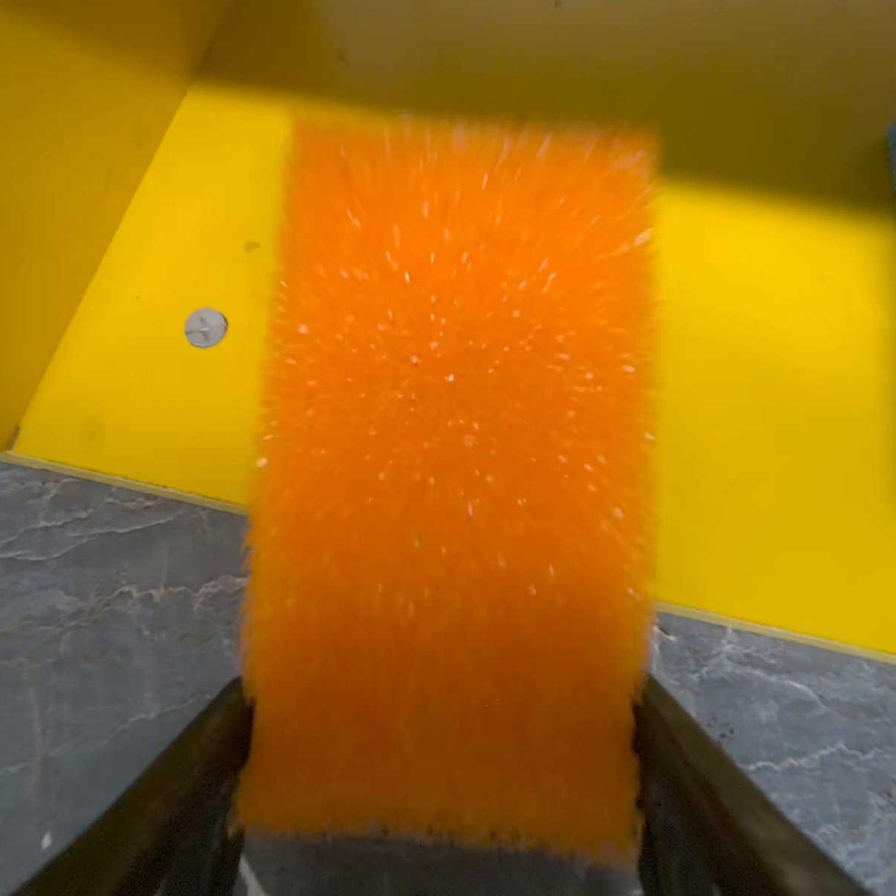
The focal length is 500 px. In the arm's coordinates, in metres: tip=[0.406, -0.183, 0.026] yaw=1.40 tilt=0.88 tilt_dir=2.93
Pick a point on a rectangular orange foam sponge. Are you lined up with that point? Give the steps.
Rectangular orange foam sponge: pixel (448, 632)
Spot straight below the gripper: (436, 715)
Offset right in the image: about 0.001 m
Offset up in the image: about 0.012 m
Image right, in the arm's axes = (cos(yaw), sin(yaw)) = (cos(1.40), sin(1.40)) = (0.170, 0.985)
Image up, in the arm's axes = (-sin(yaw), cos(yaw)) = (-0.985, 0.170)
Move = offset right * image right + offset up * image up = 0.001 * (0.170, 0.985) + 0.012 * (-0.985, 0.170) = (-0.012, 0.003) m
Goal = tip + move = (0.406, -0.183) + (-0.012, 0.003) = (0.394, -0.180) m
Length of the move = sqrt((-0.012)^2 + 0.003^2) = 0.012 m
Lined up (within 0.02 m)? 0.012 < 0.02, so yes
